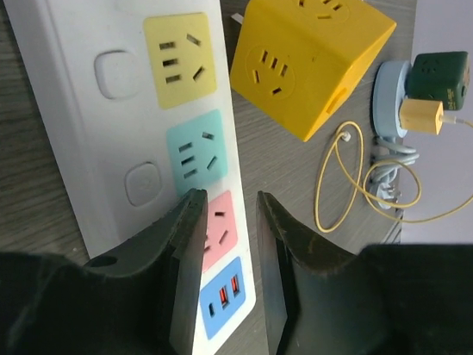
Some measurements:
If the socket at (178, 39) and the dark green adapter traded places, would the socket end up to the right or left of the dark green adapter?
right
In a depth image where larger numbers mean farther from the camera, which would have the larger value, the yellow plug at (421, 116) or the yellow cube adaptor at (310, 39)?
the yellow plug
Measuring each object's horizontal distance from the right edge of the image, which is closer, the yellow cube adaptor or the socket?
the yellow cube adaptor
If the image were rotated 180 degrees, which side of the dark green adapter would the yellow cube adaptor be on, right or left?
right
